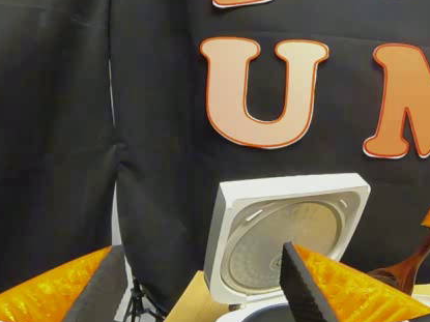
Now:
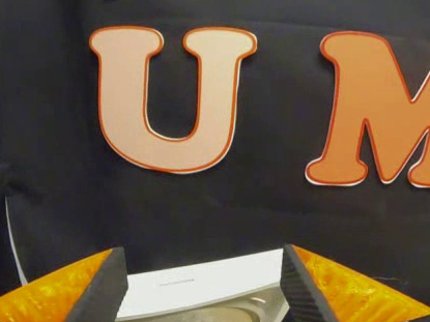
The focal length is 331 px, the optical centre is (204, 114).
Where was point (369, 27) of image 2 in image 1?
[408, 40]
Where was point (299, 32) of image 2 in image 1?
[357, 44]
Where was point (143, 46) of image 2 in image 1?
[244, 52]
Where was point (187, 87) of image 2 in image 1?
[277, 83]
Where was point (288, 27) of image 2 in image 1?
[349, 40]
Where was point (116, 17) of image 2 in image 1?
[221, 29]
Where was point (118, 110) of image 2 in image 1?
[223, 100]
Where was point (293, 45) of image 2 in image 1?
[353, 53]
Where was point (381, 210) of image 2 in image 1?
[419, 179]
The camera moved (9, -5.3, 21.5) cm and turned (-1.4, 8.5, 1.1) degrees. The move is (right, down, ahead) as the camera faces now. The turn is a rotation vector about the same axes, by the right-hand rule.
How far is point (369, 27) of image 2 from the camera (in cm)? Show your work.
Same point in image 1: (408, 40)
Lens distortion: too large to triangulate
Depth by eye ~ 52.6 cm
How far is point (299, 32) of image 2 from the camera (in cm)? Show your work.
Same point in image 1: (357, 44)
Lens distortion: too large to triangulate
Depth by eye ~ 54.8 cm
